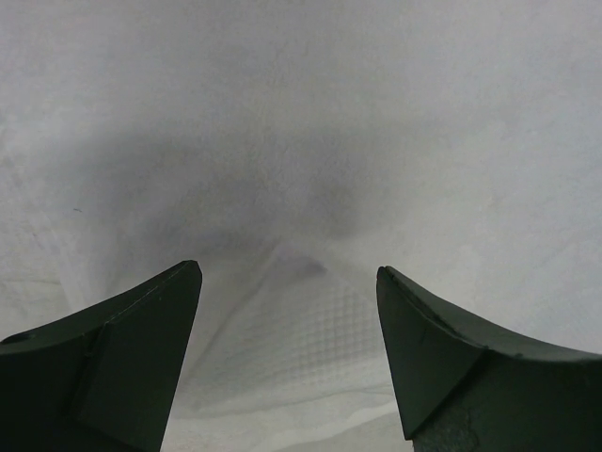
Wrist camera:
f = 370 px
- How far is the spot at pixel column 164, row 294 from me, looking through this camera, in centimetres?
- That's 11.3 cm.
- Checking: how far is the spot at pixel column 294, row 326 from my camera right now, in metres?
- I'd estimate 0.196 m.
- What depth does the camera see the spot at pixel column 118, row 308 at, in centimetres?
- Close to 9.5 cm.
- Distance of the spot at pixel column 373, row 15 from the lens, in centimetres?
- Close to 13.4 cm.
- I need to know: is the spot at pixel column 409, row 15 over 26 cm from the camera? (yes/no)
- No.
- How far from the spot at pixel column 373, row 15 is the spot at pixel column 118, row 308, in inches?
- They're about 5.1 in apart.
